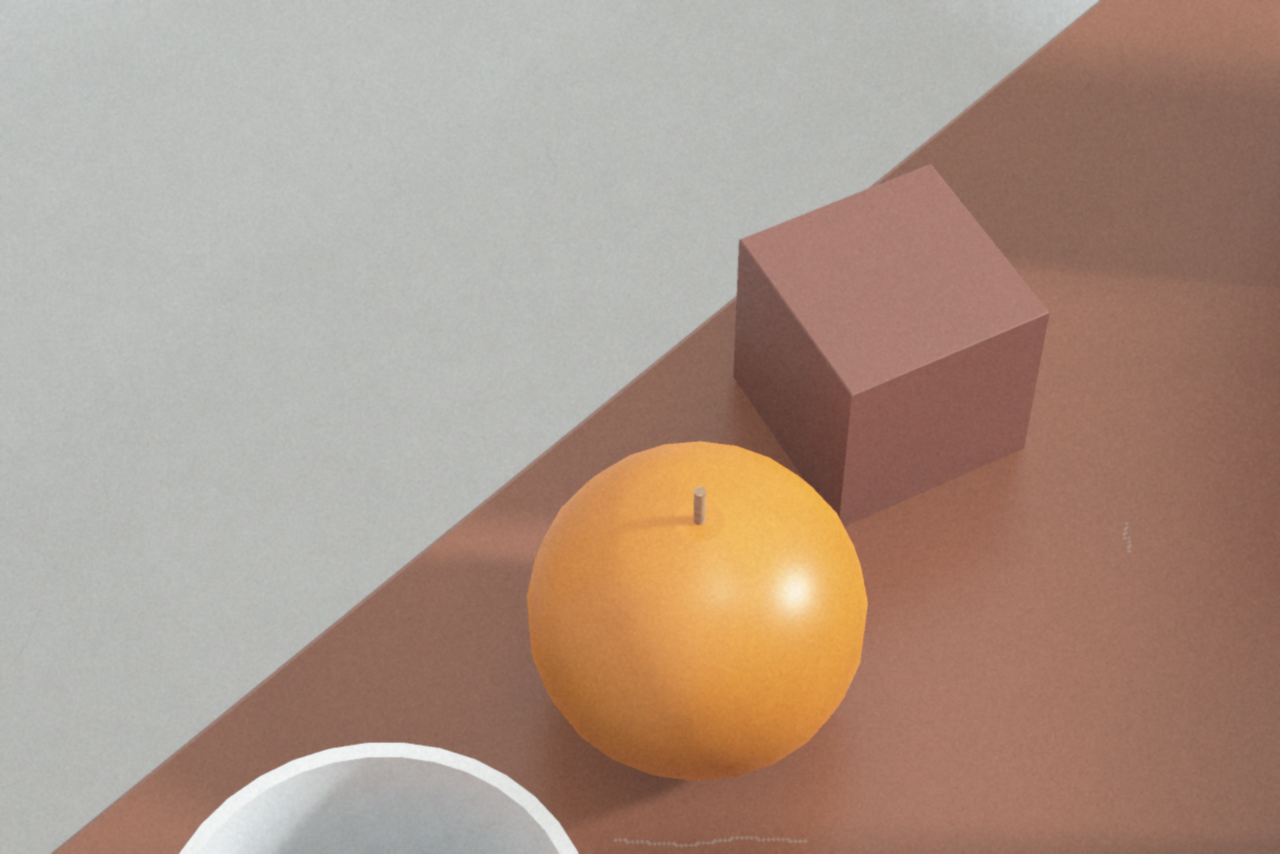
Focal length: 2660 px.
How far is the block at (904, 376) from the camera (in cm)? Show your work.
Physical size ≈ 7.2 cm
Opposite edges: (830, 204), (950, 480)
Size in the image = √((950 − 830)² + (480 − 204)²) = 301 px
Distance from the camera = focal length × physical size / size in the image = 2660 × 7.2 / 301 = 63.6 cm
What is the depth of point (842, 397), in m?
0.591
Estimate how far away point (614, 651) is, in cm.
54.1
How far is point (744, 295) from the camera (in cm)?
62.4
